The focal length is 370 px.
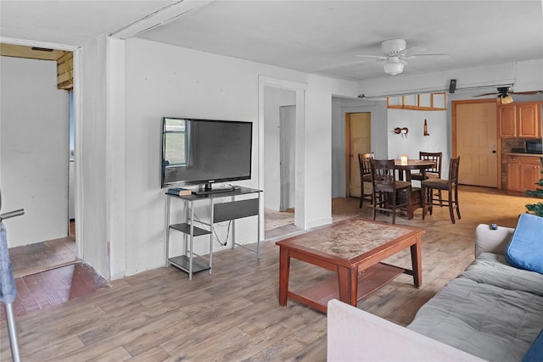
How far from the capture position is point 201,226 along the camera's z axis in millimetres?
4168

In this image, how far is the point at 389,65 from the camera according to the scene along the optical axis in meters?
3.83

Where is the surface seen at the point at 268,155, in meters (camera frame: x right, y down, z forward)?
(-0.05, -0.45, 6.55)

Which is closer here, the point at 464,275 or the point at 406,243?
the point at 464,275

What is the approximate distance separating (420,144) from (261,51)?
547cm

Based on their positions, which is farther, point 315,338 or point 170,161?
point 170,161

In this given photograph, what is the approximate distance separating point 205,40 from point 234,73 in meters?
0.75

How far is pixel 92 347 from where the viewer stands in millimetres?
2311

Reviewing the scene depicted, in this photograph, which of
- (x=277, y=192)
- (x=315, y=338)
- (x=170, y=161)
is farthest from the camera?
(x=277, y=192)

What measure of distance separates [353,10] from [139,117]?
216 centimetres

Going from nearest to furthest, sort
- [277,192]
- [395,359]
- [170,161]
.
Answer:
[395,359], [170,161], [277,192]

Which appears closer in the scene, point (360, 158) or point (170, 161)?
point (170, 161)

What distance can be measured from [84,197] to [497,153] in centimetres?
890

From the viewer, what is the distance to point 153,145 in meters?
3.69

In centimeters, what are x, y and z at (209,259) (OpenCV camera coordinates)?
(-65, 82, 385)

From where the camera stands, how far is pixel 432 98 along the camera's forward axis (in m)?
8.23

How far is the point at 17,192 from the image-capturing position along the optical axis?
438 centimetres

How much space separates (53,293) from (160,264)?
99 centimetres

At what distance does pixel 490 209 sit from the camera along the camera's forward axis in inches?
260

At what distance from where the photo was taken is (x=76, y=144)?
3756 millimetres

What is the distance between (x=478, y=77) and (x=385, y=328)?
4.81m

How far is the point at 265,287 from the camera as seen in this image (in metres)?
3.26

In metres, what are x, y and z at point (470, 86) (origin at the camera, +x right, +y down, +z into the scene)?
(2.73, -1.30, 5.09)
